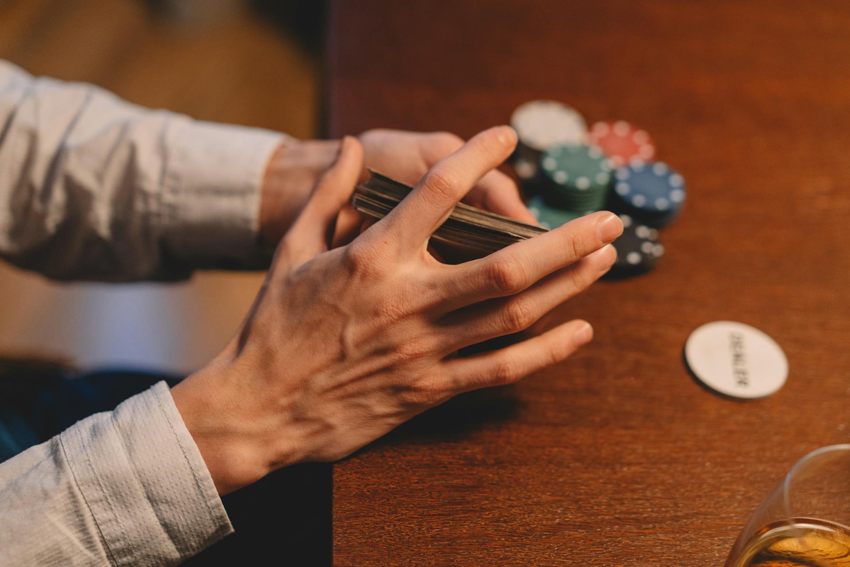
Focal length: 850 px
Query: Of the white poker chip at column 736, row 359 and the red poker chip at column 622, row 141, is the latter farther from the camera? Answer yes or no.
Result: Yes
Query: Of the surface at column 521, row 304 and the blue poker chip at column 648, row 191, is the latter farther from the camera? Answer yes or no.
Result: Yes
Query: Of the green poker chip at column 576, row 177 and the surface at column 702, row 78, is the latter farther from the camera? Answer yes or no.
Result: Yes
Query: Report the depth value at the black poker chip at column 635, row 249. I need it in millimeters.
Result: 434
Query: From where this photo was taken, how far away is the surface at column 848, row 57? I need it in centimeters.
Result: 57.1
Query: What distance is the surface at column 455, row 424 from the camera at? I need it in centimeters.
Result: 37.8
